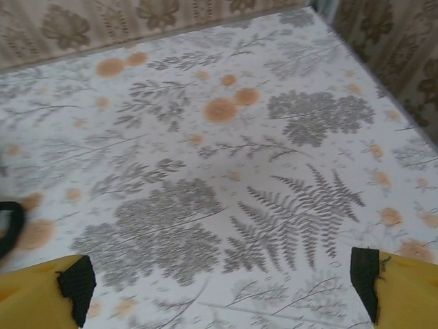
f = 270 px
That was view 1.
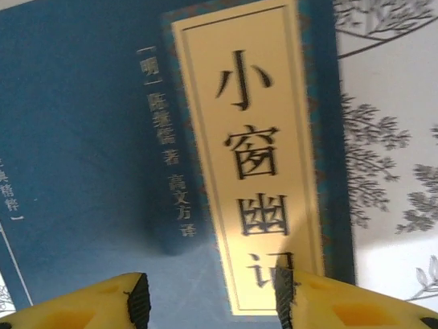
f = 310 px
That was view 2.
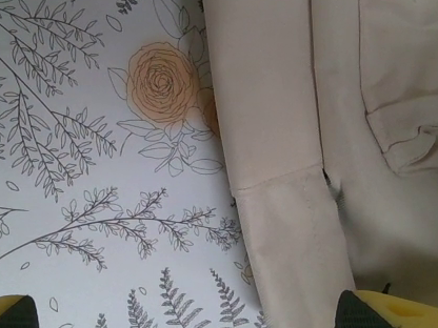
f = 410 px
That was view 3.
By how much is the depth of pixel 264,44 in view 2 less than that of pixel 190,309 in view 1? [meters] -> 0.142
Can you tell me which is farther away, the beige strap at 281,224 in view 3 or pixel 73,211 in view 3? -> beige strap at 281,224 in view 3
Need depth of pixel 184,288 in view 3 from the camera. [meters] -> 0.212
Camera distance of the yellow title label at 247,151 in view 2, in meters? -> 0.096
